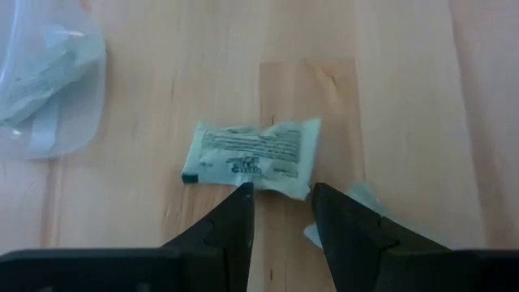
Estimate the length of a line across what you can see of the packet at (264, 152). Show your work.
Physical size ≈ 4.8 cm
Edge pixels: (192, 142), (314, 160)
Size in the image = √((314 − 192)² + (160 − 142)²) = 123 px
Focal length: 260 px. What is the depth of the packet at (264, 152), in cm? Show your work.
Distance = focal length × physical size / size in the image = 260 × 4.8 / 123 = 10.1 cm
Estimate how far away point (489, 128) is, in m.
0.098
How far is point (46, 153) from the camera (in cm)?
11.2
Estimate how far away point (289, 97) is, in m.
0.107
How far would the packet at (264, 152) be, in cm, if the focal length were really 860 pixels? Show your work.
Distance = focal length × physical size / size in the image = 860 × 4.8 / 123 = 33.6 cm
